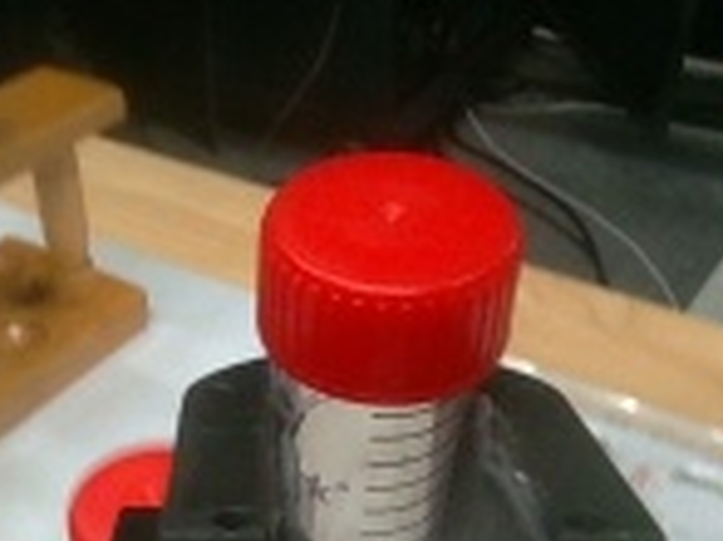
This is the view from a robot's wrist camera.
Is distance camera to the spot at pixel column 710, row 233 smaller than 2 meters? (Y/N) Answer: Y
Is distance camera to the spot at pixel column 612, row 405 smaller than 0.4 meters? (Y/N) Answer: Y
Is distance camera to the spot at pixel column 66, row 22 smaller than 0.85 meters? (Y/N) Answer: N
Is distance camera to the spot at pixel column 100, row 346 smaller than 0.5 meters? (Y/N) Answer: Y
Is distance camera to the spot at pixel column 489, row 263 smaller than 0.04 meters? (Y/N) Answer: N
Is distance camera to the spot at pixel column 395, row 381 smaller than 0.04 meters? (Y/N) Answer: N
